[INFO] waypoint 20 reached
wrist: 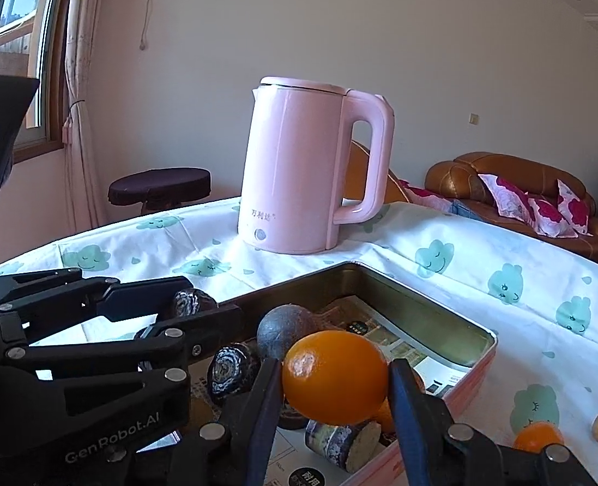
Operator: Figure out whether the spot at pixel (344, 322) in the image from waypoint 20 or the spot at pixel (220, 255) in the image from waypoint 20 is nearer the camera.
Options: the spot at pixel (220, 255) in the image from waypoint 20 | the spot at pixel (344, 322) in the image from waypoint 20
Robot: the spot at pixel (344, 322) in the image from waypoint 20
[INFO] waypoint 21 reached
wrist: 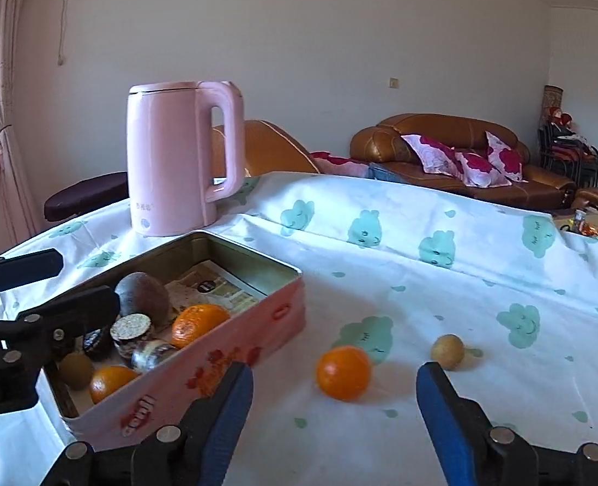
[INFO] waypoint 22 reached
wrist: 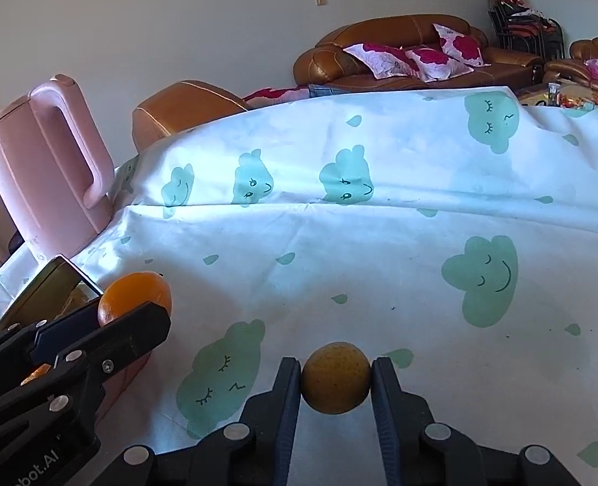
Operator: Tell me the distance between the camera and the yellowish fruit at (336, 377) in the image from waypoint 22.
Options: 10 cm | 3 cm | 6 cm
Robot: 10 cm
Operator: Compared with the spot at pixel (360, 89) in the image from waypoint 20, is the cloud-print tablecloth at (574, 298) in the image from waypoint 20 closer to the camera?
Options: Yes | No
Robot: Yes
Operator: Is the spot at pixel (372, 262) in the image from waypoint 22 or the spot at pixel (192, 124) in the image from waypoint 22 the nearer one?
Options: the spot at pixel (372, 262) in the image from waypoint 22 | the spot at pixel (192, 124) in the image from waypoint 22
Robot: the spot at pixel (372, 262) in the image from waypoint 22
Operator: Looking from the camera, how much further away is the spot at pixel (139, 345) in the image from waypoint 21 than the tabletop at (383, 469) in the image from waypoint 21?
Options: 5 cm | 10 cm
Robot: 5 cm
